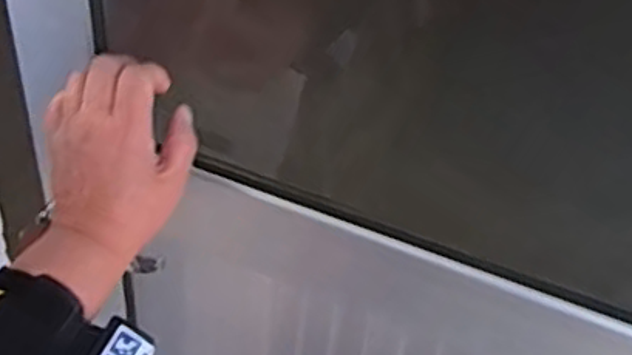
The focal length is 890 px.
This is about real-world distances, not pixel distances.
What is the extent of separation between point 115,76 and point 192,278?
0.26m

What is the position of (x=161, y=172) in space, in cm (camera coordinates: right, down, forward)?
(-10.0, -0.3, 56.7)

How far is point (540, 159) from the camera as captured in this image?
1.15 m

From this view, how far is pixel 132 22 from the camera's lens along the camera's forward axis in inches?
25.29

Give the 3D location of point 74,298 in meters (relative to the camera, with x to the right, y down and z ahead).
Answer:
(-0.144, 0.073, 0.521)

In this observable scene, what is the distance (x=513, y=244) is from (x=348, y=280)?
1.743 ft

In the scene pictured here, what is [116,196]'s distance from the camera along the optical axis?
1.786 feet

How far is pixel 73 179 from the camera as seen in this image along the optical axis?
0.55 m

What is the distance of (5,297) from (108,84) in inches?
6.01

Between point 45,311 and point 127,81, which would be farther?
point 127,81

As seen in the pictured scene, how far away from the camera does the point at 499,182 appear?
116.5 centimetres

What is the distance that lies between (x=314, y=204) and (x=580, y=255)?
0.63 meters

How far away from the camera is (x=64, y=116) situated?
574mm

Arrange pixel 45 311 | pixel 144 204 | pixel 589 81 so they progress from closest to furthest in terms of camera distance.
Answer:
pixel 45 311
pixel 144 204
pixel 589 81

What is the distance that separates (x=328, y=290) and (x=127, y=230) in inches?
8.22

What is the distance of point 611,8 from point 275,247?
593 mm

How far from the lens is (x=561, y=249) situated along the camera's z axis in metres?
1.14

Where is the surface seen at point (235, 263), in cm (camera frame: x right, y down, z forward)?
(-6.8, 7.2, 74.1)

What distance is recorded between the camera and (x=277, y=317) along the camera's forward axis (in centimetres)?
76.1

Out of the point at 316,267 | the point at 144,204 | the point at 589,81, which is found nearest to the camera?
the point at 144,204

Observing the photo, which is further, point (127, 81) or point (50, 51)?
point (50, 51)

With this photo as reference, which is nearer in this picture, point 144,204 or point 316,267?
point 144,204

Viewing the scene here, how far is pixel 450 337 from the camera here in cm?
66.9
